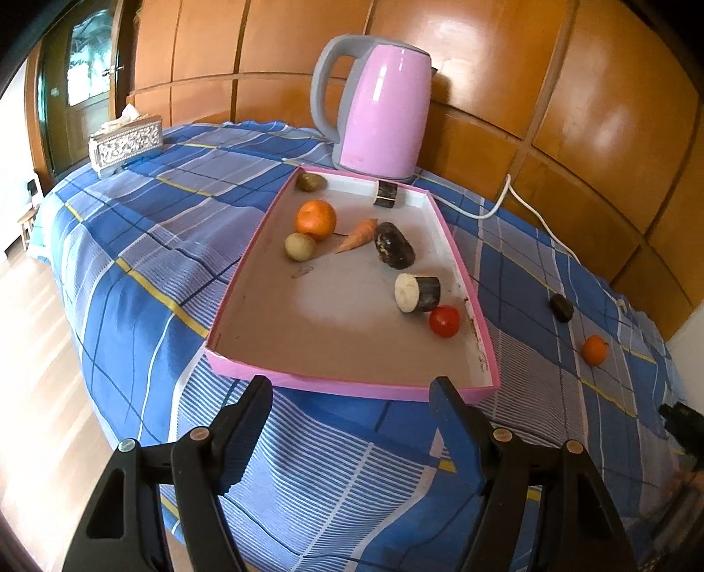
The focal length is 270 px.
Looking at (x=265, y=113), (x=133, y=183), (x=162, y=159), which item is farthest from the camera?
(x=265, y=113)

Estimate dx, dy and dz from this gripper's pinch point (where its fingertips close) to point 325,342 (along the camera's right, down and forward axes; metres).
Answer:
(-0.017, -0.009, 0.059)

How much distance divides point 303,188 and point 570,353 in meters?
0.404

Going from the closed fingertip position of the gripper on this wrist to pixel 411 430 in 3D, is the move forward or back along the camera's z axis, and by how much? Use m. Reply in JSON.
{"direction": "forward", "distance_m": 0.027}

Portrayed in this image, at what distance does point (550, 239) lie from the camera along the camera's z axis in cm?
43.2

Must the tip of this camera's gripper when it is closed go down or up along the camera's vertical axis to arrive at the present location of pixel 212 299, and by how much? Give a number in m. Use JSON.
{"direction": "up", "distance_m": 0.040}

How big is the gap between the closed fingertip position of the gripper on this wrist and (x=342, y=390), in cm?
2.3

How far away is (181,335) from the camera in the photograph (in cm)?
17.1

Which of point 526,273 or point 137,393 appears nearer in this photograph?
point 137,393

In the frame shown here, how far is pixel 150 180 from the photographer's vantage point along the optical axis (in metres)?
0.330

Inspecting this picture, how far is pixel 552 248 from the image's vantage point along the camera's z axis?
41.6 cm

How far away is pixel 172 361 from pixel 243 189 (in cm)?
26.4

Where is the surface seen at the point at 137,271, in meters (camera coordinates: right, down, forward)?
(-0.202, -0.034, 0.196)

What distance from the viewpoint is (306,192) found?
0.335 meters

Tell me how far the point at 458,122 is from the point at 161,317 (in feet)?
1.926

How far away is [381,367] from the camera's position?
184 millimetres

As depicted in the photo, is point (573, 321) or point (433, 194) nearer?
point (573, 321)

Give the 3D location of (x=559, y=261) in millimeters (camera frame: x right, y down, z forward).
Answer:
(399, -87, 398)

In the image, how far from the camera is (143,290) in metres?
0.186

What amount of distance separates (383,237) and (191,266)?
173 mm

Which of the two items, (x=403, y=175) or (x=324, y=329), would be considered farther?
(x=403, y=175)

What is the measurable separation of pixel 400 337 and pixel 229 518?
18.6cm

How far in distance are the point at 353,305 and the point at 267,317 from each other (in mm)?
68

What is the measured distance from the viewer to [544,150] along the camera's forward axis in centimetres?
37.1

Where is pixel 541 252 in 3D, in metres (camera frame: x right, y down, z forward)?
(0.353, -0.101, 0.401)

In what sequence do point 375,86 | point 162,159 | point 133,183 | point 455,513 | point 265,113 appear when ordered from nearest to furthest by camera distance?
point 455,513 < point 375,86 < point 133,183 < point 162,159 < point 265,113

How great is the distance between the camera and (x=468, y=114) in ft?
1.334
